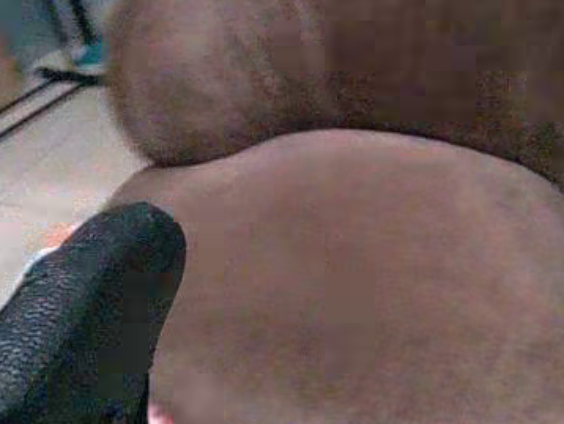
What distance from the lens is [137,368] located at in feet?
0.28

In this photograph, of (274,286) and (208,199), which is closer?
(274,286)

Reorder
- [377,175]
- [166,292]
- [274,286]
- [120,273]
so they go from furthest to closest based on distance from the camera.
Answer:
1. [377,175]
2. [274,286]
3. [166,292]
4. [120,273]

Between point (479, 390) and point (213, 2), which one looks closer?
point (479, 390)

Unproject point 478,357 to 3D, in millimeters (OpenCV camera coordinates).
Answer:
(178, 132, 572)

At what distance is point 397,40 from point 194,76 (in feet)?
0.93

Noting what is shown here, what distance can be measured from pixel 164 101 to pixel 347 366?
0.48m

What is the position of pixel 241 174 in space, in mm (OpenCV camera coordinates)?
(-53, -51, 881)

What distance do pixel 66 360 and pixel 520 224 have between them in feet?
2.32

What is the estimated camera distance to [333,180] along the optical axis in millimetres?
819

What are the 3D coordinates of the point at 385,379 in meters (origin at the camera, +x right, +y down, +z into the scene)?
(0.093, 0.150, 0.575)

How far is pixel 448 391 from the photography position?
55.4cm

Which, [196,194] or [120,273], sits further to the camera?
[196,194]

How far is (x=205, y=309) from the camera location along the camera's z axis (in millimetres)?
677

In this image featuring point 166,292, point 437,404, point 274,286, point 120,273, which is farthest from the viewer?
point 274,286

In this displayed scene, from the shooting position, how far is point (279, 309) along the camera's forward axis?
0.65m

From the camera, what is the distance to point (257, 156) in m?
0.92

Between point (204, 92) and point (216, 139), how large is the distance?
0.07 metres

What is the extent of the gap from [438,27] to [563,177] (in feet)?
0.83

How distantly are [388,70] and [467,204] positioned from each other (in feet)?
0.80

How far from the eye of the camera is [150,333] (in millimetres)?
93

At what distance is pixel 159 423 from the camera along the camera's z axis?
2.234ft

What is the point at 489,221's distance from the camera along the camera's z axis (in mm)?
718
